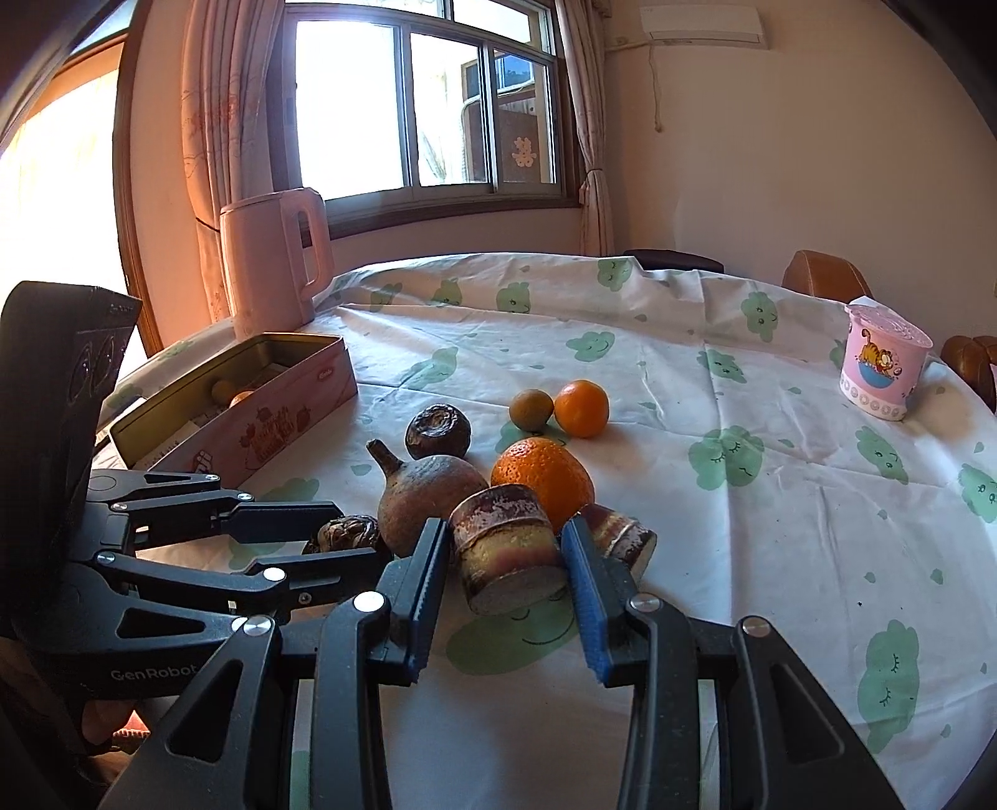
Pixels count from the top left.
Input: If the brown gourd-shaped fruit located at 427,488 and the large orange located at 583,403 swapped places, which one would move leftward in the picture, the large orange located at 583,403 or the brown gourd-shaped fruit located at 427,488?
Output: The large orange
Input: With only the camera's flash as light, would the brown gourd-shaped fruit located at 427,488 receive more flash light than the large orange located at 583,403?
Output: Yes
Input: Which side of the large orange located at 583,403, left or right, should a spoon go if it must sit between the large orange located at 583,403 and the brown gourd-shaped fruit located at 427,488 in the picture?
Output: Left
